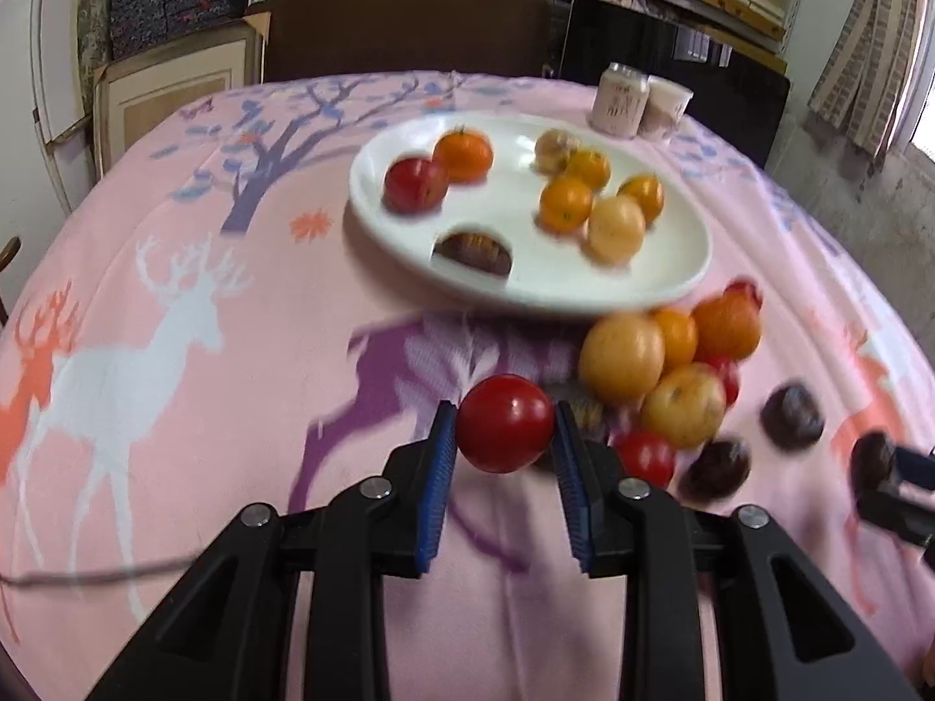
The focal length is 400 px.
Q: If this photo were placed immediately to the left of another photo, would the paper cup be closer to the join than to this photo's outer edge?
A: Yes.
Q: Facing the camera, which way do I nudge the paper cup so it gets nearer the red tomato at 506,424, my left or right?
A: Right.
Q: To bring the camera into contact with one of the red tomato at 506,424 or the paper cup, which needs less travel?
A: The red tomato.
